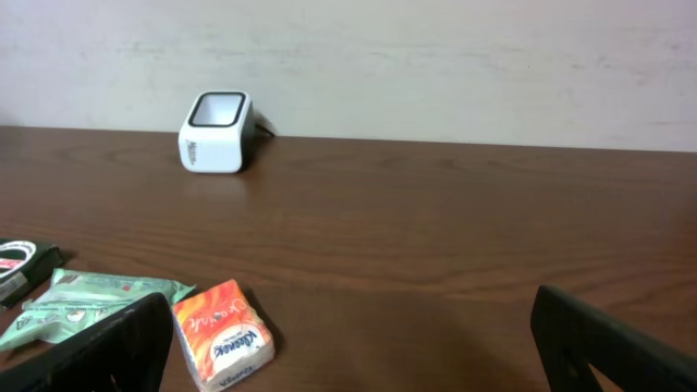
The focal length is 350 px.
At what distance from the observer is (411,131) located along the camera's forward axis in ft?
1.95

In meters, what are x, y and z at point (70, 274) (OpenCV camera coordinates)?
(-0.233, 0.068, 0.296)

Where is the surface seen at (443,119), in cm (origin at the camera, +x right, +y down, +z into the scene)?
(16.1, -12.3, 57.9)

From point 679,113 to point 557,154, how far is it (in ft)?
0.61

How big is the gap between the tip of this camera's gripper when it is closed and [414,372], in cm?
18.6

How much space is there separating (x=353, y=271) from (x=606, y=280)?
0.23m

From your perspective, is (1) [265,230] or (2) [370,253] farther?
(1) [265,230]

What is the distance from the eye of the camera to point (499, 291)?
31.4cm

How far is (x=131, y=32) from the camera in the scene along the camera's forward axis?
564 millimetres

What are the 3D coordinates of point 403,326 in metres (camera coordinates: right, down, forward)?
(0.047, 0.106, 0.283)

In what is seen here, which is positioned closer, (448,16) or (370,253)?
(370,253)

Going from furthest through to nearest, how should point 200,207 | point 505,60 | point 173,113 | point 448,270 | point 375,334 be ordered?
point 173,113
point 505,60
point 200,207
point 448,270
point 375,334

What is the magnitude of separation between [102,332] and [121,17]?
2.126 feet

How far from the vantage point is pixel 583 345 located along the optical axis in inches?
2.98

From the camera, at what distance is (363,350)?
26.5 cm

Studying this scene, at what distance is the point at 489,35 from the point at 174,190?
1.614 feet

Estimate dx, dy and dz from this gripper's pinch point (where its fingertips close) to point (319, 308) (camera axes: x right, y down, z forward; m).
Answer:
(-0.021, 0.062, 0.204)

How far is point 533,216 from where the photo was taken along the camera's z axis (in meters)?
0.41

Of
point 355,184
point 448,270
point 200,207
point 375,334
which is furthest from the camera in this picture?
point 355,184

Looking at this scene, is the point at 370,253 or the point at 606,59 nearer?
the point at 370,253

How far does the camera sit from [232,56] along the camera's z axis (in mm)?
564

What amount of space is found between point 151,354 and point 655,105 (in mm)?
706

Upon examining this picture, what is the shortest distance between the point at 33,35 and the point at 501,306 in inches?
31.48

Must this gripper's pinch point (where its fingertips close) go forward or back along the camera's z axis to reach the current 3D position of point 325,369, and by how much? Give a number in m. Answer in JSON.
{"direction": "forward", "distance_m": 0.157}

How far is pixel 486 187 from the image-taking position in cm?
46.6

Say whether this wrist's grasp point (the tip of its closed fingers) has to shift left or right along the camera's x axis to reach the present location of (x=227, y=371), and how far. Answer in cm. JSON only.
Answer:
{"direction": "left", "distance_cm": 7.6}

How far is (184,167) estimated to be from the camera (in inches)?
20.62
